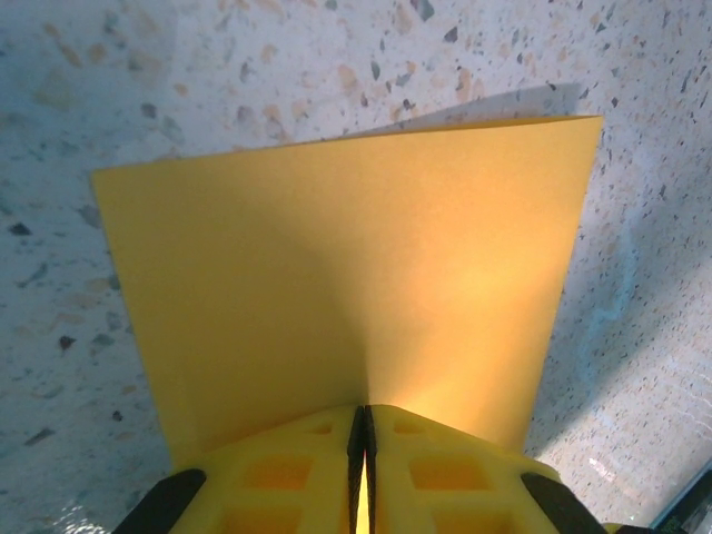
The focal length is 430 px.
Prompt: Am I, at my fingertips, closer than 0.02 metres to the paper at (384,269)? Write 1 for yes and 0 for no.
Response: 0

